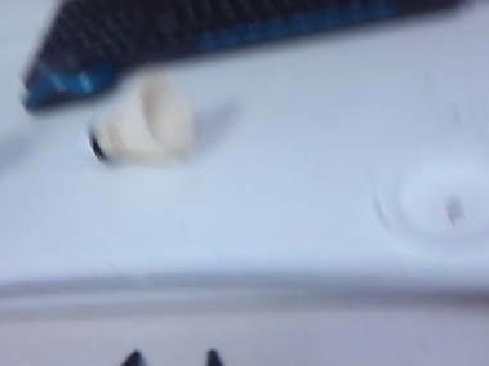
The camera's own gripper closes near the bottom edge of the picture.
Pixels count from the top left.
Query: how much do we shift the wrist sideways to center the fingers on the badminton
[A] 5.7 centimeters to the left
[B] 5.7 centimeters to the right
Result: [A]
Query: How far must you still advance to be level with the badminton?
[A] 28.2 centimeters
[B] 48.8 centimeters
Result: [A]
